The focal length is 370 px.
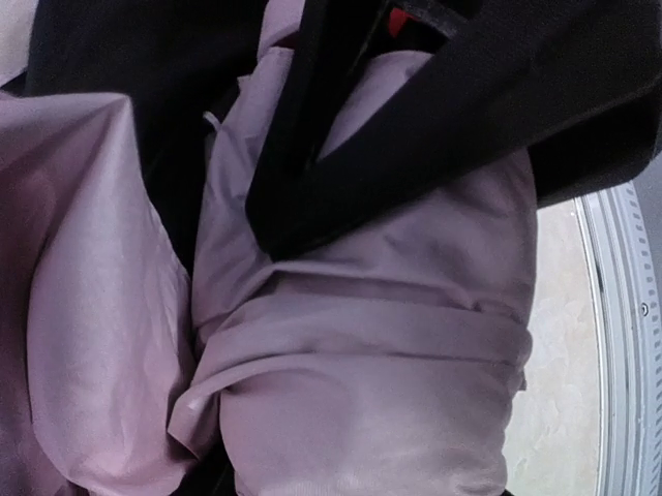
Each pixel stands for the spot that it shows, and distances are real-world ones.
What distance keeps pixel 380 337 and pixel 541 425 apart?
139 mm

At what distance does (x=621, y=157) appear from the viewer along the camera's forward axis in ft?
0.179

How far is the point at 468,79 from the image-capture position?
0.040 metres

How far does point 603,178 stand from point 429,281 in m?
0.044

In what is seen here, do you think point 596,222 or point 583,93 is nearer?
point 583,93

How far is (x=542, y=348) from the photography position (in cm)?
15.0

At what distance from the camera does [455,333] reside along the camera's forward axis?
6.2cm

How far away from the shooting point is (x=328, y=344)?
2.43 inches

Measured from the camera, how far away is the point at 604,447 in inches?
6.23

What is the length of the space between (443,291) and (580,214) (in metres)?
0.191

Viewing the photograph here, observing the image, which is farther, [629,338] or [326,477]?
[629,338]

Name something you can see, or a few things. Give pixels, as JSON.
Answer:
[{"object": "bundled fabric", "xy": [362, 361]}]

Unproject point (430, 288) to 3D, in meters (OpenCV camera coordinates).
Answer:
(0.017, 0.007, 0.062)

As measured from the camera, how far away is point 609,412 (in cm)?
16.6

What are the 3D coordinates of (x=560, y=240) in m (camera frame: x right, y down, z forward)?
(0.126, -0.005, 0.175)

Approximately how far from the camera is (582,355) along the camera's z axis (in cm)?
16.3

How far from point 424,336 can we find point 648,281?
0.289m

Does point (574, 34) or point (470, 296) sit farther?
point (470, 296)
